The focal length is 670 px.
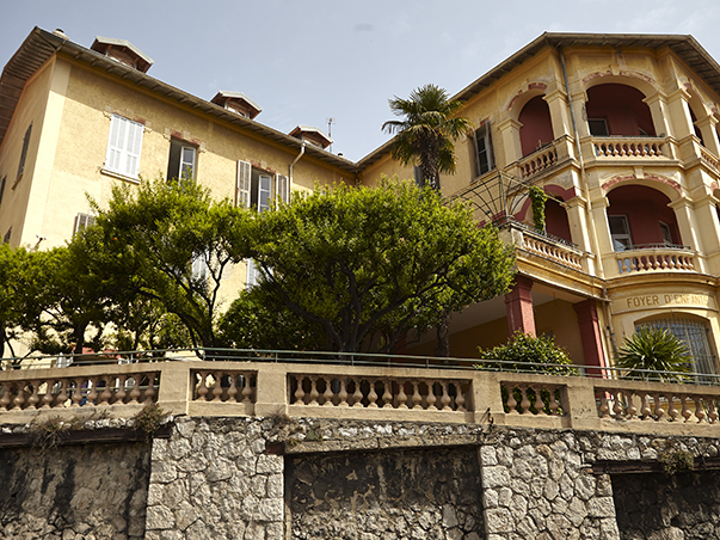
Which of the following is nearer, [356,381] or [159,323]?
[356,381]

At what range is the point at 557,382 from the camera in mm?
10752

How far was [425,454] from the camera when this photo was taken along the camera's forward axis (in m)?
10.0

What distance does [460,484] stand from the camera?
32.4 feet

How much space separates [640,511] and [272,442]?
5862mm

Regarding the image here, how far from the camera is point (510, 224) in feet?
54.7

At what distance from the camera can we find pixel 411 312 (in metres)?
14.6

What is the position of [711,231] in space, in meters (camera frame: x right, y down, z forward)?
(10.02, -1.11, 18.59)

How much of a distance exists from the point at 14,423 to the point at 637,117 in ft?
65.6

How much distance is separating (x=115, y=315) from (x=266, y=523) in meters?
7.62

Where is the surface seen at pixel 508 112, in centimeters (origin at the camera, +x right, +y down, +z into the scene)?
(478, -506, 2143)

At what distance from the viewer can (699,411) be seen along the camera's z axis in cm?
1124

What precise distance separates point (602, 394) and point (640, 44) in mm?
13780

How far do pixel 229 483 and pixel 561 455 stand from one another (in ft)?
16.4

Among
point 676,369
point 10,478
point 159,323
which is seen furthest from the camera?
point 159,323

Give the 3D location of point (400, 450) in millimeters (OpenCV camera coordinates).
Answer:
(610, 2709, 9958)

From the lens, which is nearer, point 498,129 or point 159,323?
point 159,323

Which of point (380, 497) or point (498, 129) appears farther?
point (498, 129)

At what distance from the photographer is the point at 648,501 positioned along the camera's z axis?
34.1 ft

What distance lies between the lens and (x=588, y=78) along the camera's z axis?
20.3 meters

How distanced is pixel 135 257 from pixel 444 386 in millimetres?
7018

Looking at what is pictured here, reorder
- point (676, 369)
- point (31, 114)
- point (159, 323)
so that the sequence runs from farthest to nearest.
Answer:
point (31, 114) → point (159, 323) → point (676, 369)

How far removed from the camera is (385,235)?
13.2 meters
